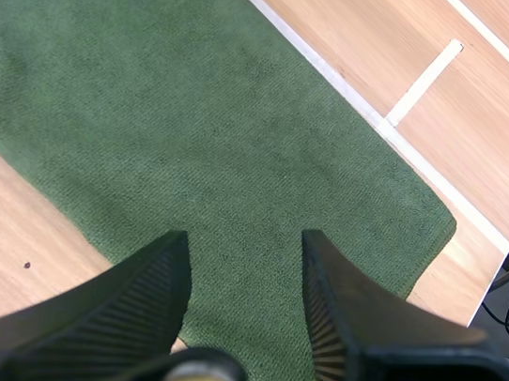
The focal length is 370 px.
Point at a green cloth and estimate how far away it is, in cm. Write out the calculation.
Position in the image: (143, 95)
Edges: (83, 232), (281, 36)
Size in pixels = √((281 − 83)² + (232 − 36)²) = 279 px
Physical size ≈ 19.7 cm
Depth = focal length × physical size ÷ size in pixels = 370 × 19.7 ÷ 279 = 26.1 cm
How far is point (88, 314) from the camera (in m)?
0.067
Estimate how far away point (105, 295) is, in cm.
7.6
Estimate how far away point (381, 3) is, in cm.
32.9
